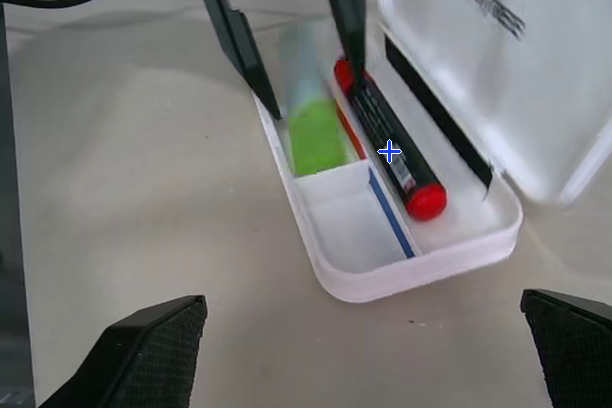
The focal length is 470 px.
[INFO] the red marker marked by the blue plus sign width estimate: 17 mm
